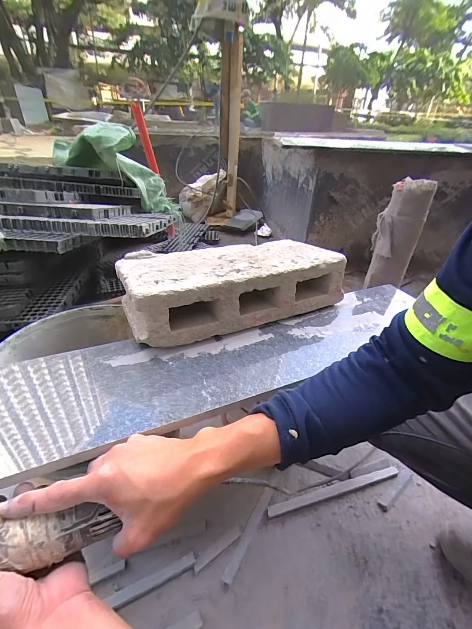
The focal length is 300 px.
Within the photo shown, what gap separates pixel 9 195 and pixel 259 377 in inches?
37.32

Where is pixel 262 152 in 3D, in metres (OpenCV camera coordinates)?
(0.205, -1.245, 2.293)

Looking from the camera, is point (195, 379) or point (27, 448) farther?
point (195, 379)

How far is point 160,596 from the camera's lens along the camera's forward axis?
474 mm

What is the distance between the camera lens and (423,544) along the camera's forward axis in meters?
0.563

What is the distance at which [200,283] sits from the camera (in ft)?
1.462

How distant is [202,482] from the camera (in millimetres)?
273

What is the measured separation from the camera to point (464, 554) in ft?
1.685

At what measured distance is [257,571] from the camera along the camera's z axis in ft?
1.661

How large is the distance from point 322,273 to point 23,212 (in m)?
0.809

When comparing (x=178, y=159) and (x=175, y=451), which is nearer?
(x=175, y=451)

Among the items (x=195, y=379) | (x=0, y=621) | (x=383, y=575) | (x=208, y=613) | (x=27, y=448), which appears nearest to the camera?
(x=0, y=621)

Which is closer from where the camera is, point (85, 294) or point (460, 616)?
point (460, 616)

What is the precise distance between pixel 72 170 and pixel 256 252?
0.923 m

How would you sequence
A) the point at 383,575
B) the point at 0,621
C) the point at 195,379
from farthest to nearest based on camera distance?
the point at 383,575 → the point at 195,379 → the point at 0,621

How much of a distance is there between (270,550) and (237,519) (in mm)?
76

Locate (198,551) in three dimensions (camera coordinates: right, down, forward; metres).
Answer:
(-0.066, 0.422, 0.529)

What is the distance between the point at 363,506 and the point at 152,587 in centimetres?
42.0

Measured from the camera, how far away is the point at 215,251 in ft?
1.971

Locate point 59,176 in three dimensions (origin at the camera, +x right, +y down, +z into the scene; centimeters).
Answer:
(-66.4, -52.0, 111.9)

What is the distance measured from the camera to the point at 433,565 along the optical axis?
0.534 meters

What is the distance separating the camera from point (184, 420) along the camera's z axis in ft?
1.197

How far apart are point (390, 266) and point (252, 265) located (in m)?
0.469
